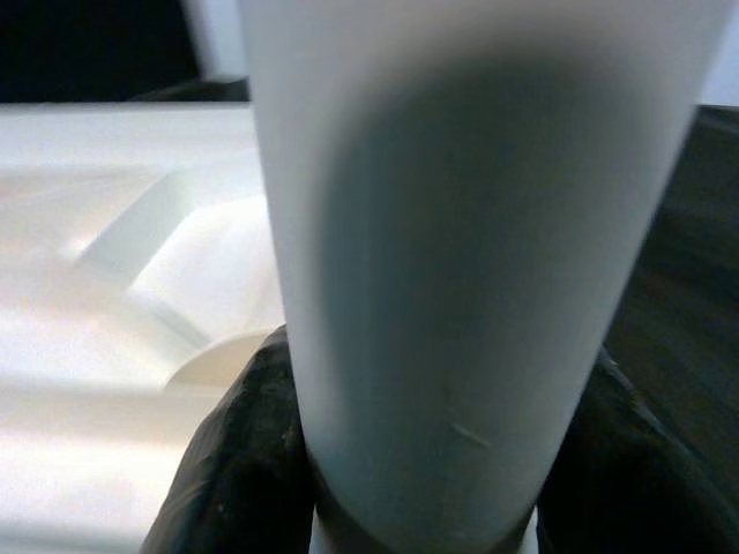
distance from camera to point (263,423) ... 59 millimeters
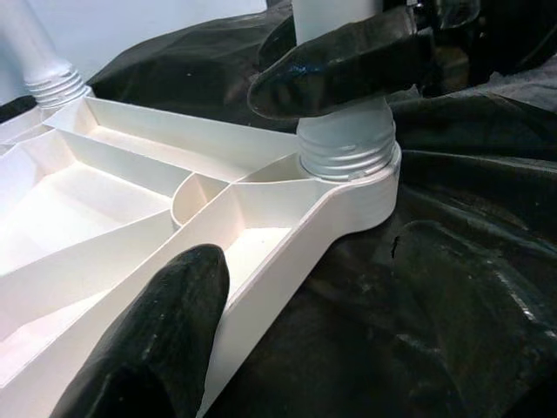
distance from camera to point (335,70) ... 132 millimeters
